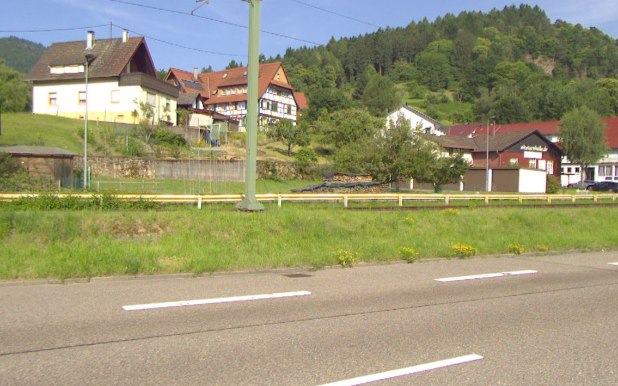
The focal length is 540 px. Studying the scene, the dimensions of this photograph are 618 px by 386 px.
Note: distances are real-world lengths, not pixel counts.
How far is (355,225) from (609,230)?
977cm

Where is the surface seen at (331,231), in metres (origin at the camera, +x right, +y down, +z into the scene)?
(0.52, 0.86, 12.82)

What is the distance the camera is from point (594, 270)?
423 inches

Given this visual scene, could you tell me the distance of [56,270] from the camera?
8108mm

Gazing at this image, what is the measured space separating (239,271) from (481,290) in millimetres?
3706

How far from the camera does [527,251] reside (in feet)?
45.8

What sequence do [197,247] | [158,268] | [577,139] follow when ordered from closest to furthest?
[158,268] → [197,247] → [577,139]

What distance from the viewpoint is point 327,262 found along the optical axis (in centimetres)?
1086

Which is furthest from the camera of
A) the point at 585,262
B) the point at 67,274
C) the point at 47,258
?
the point at 585,262

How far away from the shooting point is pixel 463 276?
369 inches

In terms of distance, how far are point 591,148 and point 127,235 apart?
248ft

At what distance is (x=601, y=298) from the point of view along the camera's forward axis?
7840 millimetres

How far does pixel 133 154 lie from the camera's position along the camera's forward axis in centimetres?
3942

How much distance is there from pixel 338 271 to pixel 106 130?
123ft

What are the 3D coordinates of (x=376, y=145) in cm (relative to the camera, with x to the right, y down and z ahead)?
(530, -371, 4383)

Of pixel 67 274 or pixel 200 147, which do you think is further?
pixel 200 147

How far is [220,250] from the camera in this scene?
1022 cm

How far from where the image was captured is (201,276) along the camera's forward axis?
8315 millimetres

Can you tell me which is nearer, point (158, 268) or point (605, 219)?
point (158, 268)

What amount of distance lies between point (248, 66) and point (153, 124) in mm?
38398

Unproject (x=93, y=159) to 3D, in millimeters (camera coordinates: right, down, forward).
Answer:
(-15544, -2347, 37261)

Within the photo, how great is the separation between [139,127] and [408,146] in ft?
79.3

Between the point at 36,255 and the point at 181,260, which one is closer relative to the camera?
the point at 36,255
